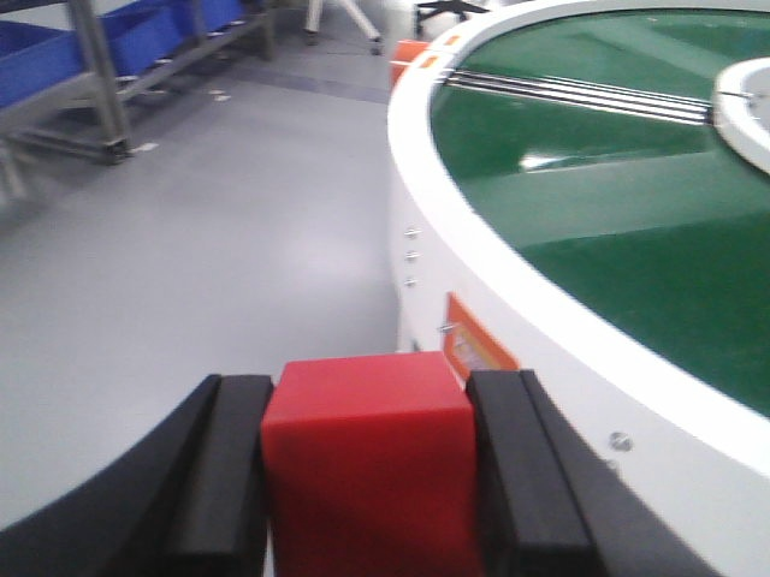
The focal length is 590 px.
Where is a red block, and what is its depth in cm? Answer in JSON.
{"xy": [369, 447], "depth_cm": 9.8}
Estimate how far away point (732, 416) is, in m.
0.49
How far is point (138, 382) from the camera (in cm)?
158.6
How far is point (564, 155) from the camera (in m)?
0.91
